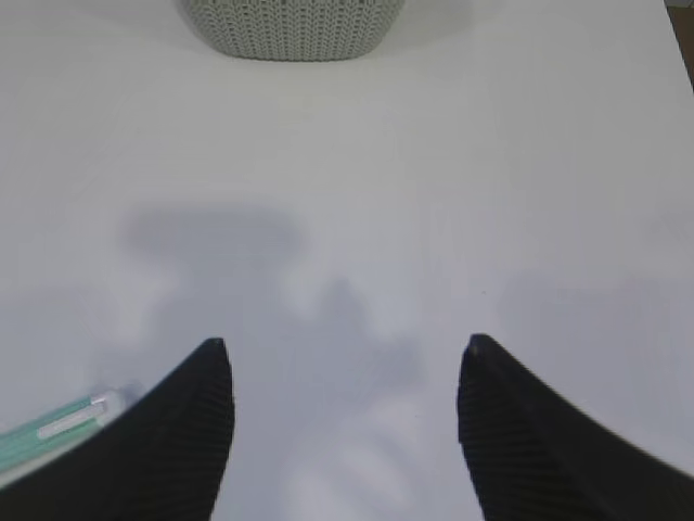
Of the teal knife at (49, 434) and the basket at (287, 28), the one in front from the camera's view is the teal knife.
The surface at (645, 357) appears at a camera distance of 11.5 inches.
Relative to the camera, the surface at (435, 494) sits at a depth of 10.1 inches.
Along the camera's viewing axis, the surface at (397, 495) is 10.1 inches out.
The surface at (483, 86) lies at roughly 13.9 inches from the camera.
